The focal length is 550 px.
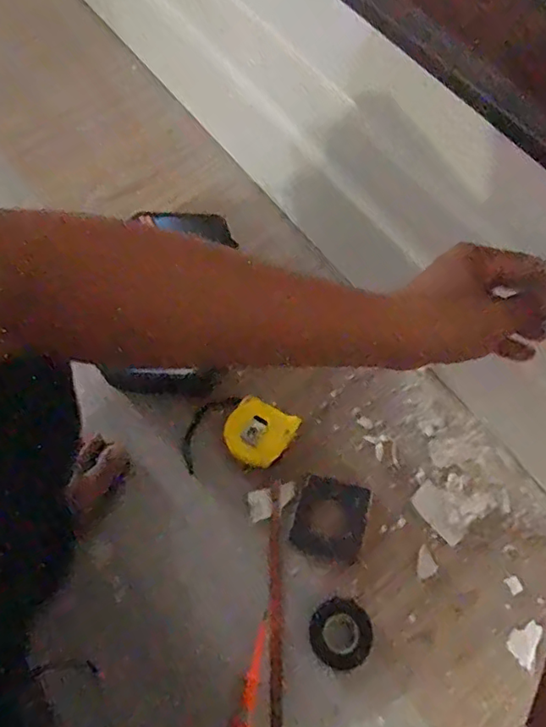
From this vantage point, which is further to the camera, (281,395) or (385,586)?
(281,395)

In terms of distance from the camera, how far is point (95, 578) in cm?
66.3

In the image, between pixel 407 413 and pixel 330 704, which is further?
pixel 407 413

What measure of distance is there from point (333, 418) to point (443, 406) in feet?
0.468

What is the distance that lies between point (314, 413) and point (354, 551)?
0.167 metres

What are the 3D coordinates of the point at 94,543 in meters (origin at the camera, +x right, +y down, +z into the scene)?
(-0.206, 0.205, 0.668)

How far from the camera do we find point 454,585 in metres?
0.646

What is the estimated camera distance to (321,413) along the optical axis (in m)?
0.714

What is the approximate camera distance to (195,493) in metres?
0.690

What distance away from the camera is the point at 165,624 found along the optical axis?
0.657 meters

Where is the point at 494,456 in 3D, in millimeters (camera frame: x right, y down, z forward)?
(273, 112, 682)

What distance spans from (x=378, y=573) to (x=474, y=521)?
0.422 feet

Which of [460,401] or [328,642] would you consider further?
[460,401]

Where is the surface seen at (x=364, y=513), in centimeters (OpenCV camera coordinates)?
(11.0, 17.7, 67.7)

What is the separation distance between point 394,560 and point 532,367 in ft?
0.926

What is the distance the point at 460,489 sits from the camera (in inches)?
26.60

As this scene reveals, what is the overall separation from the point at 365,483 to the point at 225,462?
0.567 ft

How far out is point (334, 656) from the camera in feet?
2.065

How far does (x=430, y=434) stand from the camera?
700 mm

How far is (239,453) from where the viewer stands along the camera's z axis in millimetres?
683

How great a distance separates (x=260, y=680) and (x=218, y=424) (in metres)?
0.277
